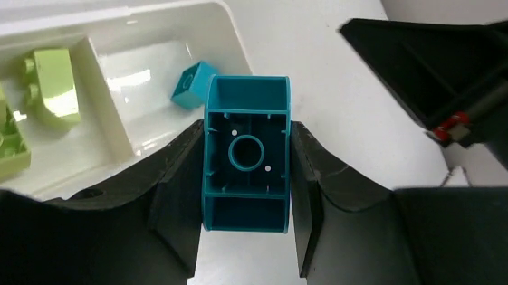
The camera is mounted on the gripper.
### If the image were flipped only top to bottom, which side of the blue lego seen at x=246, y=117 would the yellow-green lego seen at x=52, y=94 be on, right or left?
left

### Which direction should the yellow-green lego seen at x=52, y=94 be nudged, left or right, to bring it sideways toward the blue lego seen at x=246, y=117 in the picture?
right

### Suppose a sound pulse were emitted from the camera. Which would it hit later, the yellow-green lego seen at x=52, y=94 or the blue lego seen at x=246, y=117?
the yellow-green lego

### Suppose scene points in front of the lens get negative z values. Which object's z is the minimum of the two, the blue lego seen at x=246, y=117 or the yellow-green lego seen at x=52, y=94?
the yellow-green lego

